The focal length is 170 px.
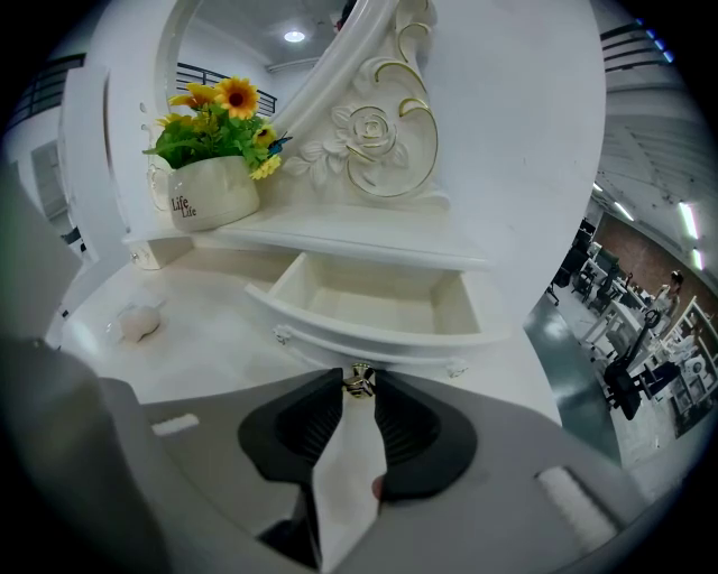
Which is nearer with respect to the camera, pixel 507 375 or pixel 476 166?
pixel 507 375

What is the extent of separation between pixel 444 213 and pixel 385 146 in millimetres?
122

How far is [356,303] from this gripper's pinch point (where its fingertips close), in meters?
0.086

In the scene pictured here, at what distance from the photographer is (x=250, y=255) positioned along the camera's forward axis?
10.91 inches

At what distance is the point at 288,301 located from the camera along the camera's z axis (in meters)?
0.133

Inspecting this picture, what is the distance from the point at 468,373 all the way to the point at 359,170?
0.883 ft

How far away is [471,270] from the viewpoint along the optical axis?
12.4 cm

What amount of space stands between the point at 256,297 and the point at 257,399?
0.217 ft

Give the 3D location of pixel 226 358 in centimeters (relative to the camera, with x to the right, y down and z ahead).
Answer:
(-13.4, 7.3, 13.8)

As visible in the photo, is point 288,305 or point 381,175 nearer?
point 288,305

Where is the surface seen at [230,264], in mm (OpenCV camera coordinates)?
(-228, -40, 258)

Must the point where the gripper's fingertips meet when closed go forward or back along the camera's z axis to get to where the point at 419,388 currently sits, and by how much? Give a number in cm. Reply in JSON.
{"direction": "back", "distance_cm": 3.1}

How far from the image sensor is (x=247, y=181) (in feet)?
0.541

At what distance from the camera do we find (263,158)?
0.445ft

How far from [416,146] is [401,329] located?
0.217 m

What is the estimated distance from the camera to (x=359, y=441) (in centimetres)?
10.1

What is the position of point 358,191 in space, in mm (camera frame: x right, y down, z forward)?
(-1, -132, 216)

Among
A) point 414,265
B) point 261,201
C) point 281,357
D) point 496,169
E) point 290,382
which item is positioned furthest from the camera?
point 261,201

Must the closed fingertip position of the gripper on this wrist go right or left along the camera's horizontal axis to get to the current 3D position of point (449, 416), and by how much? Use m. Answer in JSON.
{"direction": "right", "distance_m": 0.042}

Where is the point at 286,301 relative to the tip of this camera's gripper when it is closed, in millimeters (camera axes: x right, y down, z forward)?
(-51, -41, 22)

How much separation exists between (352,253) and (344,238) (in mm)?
16

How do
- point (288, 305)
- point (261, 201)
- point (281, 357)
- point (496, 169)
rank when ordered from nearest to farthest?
point (288, 305)
point (281, 357)
point (496, 169)
point (261, 201)

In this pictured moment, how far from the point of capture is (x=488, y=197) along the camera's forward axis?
0.199 meters

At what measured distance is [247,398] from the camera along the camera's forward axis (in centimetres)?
5.9

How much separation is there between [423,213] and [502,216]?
0.448 ft

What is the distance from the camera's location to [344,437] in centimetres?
10.2
